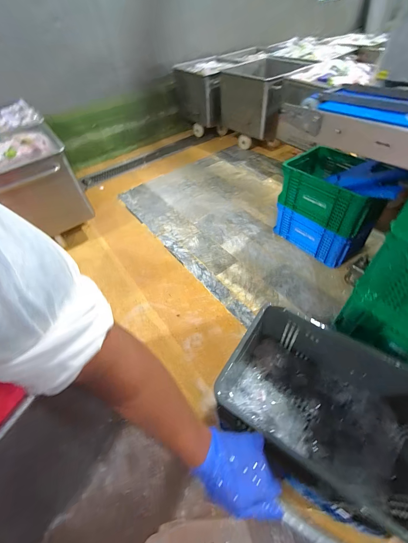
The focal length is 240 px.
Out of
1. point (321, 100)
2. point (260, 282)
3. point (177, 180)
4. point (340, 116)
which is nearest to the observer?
point (340, 116)

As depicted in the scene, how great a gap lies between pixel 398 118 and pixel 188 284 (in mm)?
1188

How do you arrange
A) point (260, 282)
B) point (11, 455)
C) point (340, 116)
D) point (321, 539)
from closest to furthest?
point (321, 539), point (11, 455), point (340, 116), point (260, 282)

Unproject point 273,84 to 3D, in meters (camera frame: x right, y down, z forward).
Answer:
(0.587, -1.595, 2.034)

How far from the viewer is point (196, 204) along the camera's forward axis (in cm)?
210.6

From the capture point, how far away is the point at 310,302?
135.1 centimetres

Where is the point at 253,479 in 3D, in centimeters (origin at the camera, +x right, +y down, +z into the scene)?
(7.1, 29.8, 35.5)

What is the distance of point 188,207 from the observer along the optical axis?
81.87 inches

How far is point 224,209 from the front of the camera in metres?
2.031

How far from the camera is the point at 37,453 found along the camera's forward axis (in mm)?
591

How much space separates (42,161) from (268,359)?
5.120 feet

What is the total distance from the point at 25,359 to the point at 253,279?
138.7 centimetres

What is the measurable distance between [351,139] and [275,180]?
132.7cm

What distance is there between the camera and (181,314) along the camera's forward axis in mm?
1374

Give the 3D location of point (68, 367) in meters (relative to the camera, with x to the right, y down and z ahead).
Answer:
(-0.110, 0.078, 0.198)

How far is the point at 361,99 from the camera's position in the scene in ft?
3.215

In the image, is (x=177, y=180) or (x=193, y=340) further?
(x=177, y=180)

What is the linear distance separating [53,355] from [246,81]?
2.780 m

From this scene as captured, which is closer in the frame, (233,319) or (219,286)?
(233,319)

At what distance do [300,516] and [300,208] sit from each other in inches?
56.27

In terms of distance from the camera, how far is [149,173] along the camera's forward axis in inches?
96.46

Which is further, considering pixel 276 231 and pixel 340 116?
pixel 276 231

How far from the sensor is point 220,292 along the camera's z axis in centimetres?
146.2
